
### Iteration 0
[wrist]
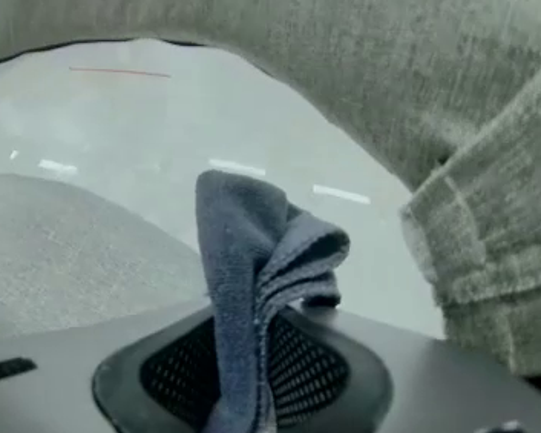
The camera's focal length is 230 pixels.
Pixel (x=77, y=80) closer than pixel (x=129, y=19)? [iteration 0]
no

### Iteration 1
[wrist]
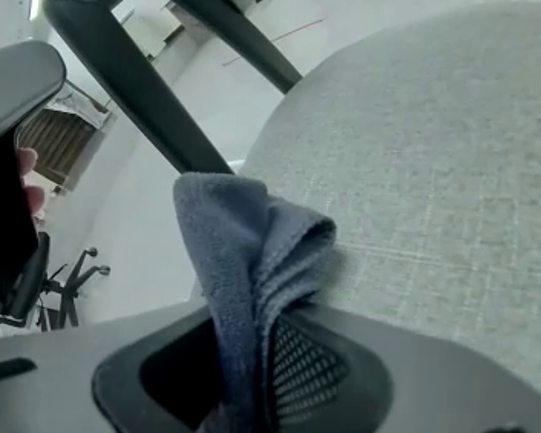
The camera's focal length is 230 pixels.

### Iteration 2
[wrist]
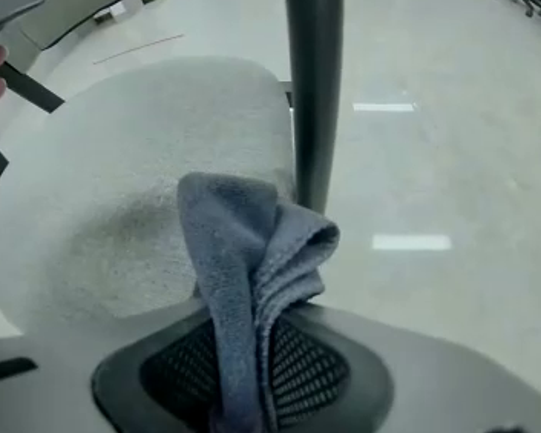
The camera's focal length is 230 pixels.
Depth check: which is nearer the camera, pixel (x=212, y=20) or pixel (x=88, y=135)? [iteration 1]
pixel (x=212, y=20)
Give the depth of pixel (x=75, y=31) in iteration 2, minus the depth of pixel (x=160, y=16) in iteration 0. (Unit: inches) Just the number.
62.8
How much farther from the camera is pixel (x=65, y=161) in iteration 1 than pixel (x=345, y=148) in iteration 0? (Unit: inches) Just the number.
76.2
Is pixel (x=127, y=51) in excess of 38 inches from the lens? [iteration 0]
yes
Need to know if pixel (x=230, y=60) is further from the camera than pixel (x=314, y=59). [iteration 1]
yes
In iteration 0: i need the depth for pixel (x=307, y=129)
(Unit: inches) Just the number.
41.7
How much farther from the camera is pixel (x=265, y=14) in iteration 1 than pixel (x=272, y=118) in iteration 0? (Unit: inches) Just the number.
24.6
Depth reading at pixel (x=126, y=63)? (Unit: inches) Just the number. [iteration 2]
44.5
